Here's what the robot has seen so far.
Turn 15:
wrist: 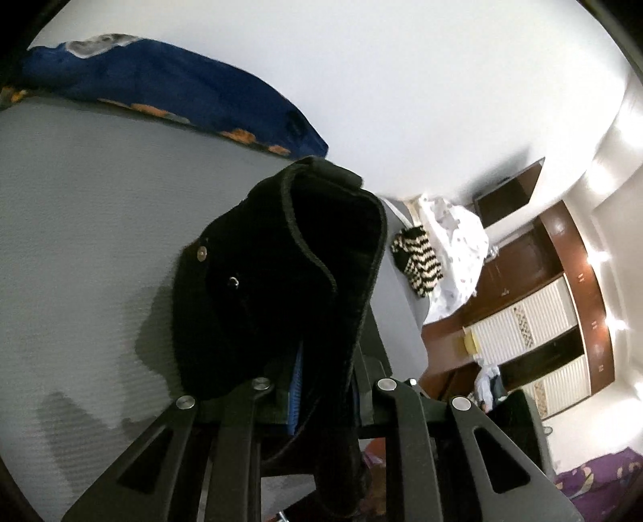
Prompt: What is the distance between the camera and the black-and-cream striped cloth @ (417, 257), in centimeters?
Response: roughly 89.0 cm

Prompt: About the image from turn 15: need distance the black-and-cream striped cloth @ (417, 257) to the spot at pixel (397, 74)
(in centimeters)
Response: roughly 64.8 cm

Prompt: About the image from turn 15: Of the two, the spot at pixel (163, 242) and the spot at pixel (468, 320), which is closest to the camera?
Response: the spot at pixel (163, 242)

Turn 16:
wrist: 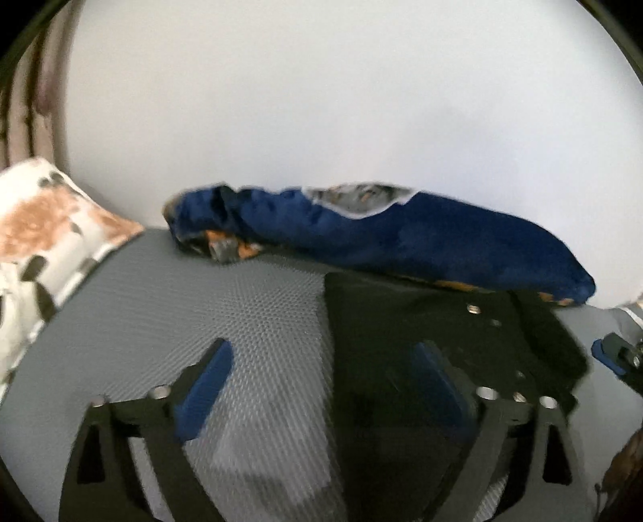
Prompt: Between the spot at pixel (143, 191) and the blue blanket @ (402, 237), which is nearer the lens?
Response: the blue blanket @ (402, 237)

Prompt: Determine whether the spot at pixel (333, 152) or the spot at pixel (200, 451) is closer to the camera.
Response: the spot at pixel (200, 451)

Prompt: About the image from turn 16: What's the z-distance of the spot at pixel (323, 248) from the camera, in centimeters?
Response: roughly 27.6 cm

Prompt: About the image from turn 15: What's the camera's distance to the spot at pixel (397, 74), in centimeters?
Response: roughly 44.0 cm

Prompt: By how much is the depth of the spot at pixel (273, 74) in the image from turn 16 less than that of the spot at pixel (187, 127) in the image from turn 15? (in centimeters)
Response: 7.2 cm

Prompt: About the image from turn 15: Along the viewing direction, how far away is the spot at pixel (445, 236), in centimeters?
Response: roughly 112.2 cm

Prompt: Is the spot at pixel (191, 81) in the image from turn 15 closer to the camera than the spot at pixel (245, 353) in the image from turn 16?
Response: nope

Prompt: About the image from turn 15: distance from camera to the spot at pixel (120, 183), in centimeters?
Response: roughly 20.4 cm

